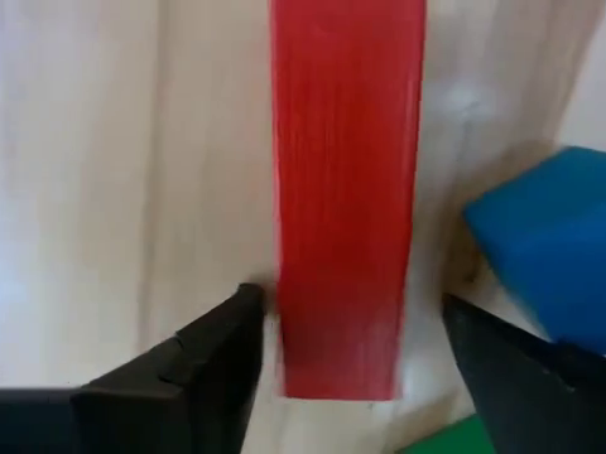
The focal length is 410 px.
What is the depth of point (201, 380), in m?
0.065
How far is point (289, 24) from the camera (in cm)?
7.4
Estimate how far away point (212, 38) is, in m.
0.088
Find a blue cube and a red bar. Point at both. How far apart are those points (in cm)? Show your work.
Blue cube: at (596, 246), depth: about 7.2 cm
Red bar: at (342, 189), depth: about 8.3 cm
Difference across the image: about 4.6 cm
Depth difference = 8.3 - 7.2 = 1.1 cm
Total distance = sqrt(difference across the image^2 + depth difference^2) = sqrt(4.6^2 + 1.1^2) = 4.7 cm
